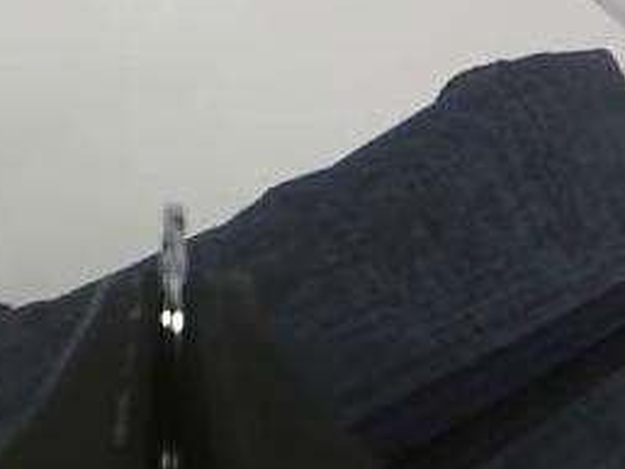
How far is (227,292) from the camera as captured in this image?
11.1cm

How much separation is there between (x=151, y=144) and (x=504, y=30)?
7.42 inches

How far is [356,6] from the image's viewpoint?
1.826 feet

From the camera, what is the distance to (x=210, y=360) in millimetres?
98

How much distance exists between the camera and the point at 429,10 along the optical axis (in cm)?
56.4

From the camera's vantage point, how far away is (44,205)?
445 mm

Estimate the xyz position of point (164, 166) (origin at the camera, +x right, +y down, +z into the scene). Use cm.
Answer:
(-5.9, -2.7, 46.9)

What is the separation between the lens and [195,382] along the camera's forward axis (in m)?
0.097

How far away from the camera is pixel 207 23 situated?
528 mm

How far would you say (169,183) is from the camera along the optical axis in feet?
1.524

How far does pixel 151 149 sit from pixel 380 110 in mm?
104

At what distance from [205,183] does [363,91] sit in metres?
0.093

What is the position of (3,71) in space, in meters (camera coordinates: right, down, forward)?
(-0.128, -0.067, 0.483)

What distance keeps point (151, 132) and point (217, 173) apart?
3.3cm

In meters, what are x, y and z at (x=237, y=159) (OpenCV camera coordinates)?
(-0.030, -0.030, 0.480)

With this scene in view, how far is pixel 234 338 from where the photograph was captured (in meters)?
0.101
